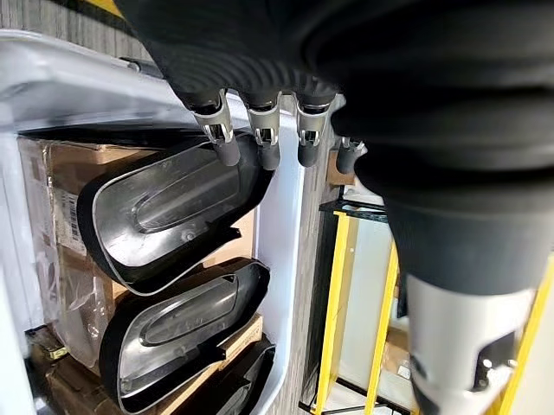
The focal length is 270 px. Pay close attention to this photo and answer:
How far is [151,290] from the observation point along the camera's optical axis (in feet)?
0.908

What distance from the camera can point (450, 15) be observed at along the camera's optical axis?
40 mm

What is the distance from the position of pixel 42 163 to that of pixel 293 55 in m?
0.368

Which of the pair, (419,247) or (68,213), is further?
(68,213)

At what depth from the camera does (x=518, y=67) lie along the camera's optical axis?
0.131ft

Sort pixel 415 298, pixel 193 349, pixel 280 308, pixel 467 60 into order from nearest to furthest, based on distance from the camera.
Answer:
1. pixel 467 60
2. pixel 415 298
3. pixel 193 349
4. pixel 280 308

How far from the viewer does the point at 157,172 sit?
0.292m

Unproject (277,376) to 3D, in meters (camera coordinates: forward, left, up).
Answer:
(0.473, 0.010, -0.268)

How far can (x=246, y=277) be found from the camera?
434 millimetres

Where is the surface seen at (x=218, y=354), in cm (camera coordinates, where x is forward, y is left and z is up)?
(37.2, 8.9, -18.0)

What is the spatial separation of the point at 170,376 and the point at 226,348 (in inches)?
3.32

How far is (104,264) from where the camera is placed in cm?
24.6

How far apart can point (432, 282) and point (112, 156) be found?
0.965ft

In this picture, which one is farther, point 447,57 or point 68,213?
point 68,213

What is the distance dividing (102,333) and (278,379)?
11.67 inches

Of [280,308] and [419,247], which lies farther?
[280,308]

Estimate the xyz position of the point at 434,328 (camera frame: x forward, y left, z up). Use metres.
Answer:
(0.066, -0.036, -0.026)

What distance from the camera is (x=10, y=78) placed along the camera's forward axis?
0.467ft

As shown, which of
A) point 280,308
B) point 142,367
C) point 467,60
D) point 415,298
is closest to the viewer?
point 467,60

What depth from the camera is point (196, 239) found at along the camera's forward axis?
13.64 inches

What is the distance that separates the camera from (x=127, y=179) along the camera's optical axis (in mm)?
264

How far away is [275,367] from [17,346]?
1.283ft

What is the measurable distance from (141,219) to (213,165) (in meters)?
0.119
